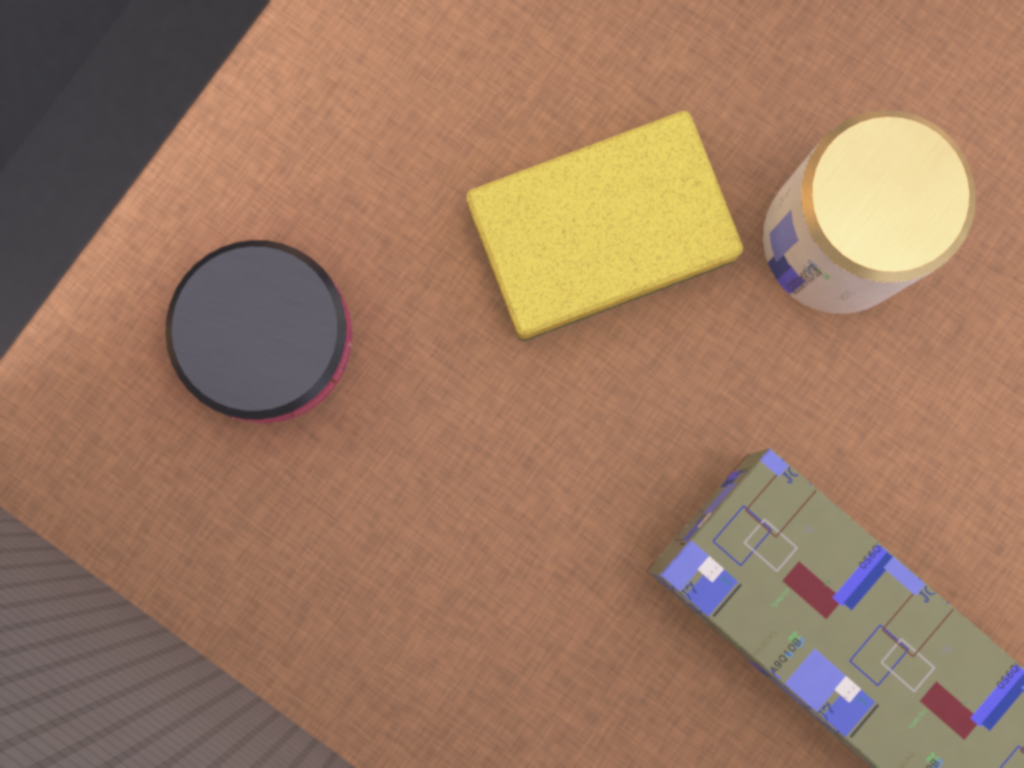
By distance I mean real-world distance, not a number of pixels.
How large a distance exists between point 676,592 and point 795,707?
0.331 ft

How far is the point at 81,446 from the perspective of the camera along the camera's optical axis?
0.768 metres

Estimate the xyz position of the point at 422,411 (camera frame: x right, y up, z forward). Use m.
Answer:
(-0.043, -0.013, 0.770)

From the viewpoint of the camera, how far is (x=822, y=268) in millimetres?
690

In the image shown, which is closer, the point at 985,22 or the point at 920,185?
the point at 920,185

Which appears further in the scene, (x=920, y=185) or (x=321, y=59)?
(x=321, y=59)

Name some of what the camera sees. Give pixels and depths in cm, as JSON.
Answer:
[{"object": "can", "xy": [258, 331], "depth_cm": 73.8}]

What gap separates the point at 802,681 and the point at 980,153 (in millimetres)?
280

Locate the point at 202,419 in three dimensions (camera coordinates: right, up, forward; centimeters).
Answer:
(-15.0, -1.7, 77.0)

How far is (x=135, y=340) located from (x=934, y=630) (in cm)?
39.8

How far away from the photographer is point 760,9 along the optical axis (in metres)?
0.788

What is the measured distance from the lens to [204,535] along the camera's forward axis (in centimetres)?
76.5

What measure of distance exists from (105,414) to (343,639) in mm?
159

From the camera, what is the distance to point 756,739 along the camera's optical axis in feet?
2.483

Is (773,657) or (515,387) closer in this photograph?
(773,657)

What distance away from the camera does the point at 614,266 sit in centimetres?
74.9

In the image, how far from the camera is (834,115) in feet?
2.569

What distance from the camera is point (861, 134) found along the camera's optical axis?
670 millimetres
